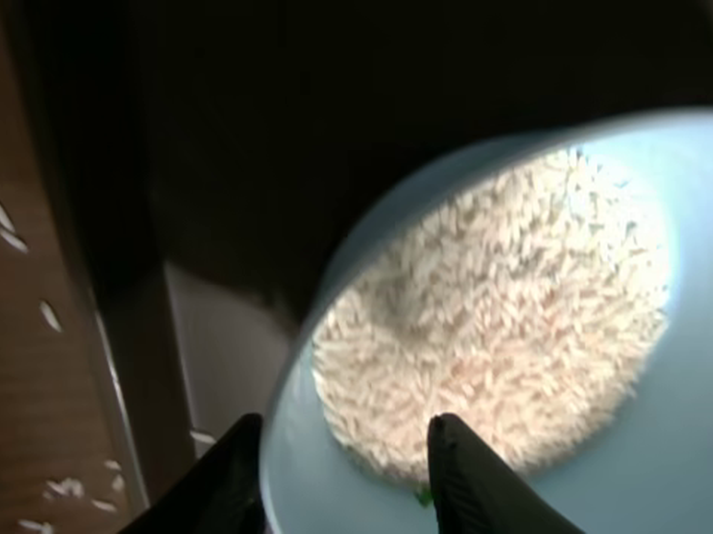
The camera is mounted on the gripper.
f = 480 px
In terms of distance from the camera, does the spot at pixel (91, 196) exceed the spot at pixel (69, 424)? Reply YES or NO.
NO
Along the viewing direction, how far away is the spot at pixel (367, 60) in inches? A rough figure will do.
4 in.
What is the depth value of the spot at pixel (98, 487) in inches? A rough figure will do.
The depth is 5 in.
